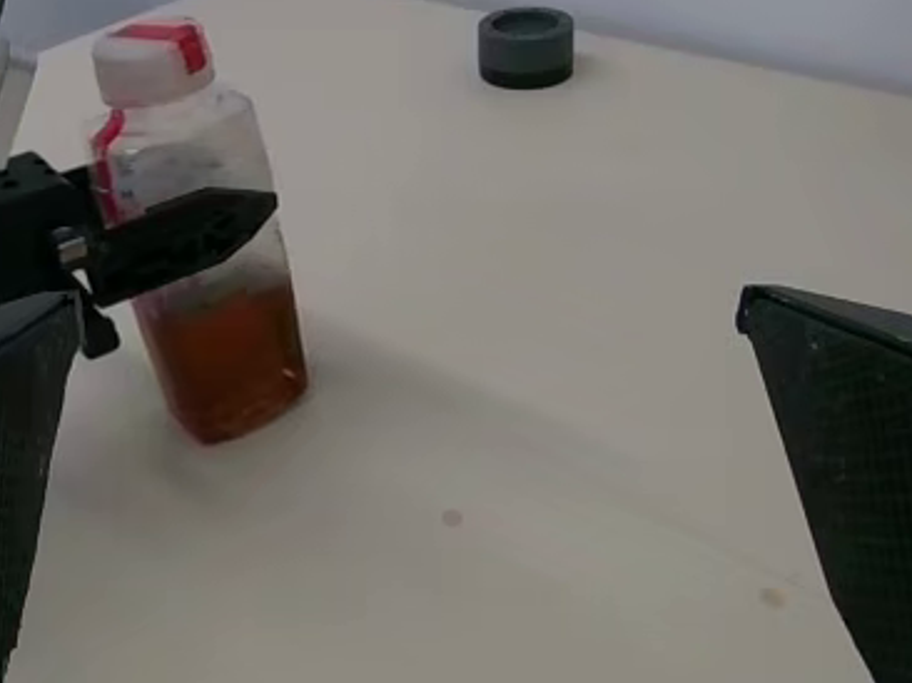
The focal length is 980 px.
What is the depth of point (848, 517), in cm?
8.4
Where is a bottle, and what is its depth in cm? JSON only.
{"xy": [180, 130], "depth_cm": 31.9}
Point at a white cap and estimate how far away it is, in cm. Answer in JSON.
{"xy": [145, 61], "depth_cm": 31.2}
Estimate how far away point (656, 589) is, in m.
0.303
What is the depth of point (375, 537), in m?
0.334
